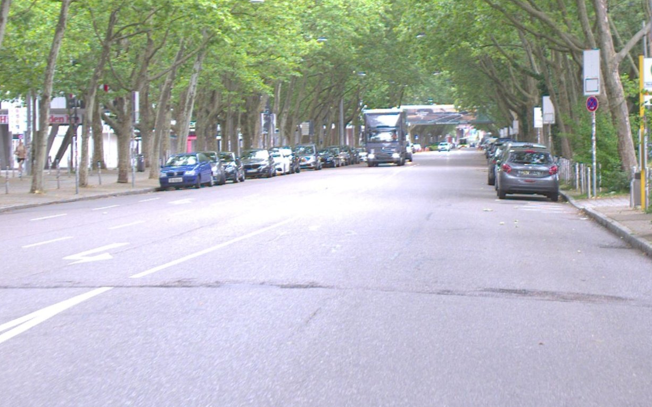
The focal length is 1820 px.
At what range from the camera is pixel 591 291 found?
1933 cm

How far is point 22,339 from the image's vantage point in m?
13.5

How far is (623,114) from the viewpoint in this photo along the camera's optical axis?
57.1 metres

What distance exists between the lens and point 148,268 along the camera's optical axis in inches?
841

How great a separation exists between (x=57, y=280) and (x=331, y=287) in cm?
322

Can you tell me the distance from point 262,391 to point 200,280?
8470 mm

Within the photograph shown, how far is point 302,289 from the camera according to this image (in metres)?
18.1

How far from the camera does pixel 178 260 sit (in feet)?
74.3

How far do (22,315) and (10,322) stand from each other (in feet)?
1.85

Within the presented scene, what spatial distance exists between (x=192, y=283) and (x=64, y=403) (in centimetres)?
838

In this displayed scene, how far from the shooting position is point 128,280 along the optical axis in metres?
19.3

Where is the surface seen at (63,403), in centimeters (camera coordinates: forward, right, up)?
(1032, -149, -112)

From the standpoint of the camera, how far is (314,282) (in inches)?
736

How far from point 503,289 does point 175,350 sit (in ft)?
22.2

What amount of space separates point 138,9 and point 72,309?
1970 inches

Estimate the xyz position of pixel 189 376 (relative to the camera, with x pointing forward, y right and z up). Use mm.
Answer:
(11569, -866, -1094)

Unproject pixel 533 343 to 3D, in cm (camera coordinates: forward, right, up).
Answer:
(1400, 158, -106)

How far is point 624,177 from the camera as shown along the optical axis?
50.6m
